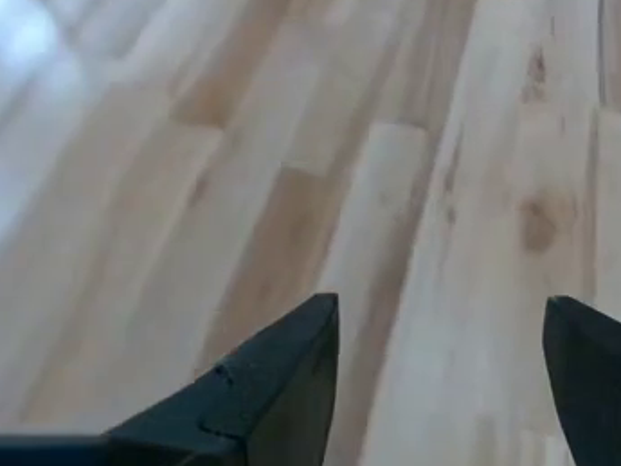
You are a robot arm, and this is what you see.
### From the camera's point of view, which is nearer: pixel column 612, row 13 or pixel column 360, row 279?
pixel column 360, row 279

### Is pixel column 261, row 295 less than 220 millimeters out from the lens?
no

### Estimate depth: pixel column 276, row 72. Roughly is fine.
approx. 396 millimeters

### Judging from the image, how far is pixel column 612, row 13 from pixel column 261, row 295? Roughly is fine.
approx. 323 millimeters

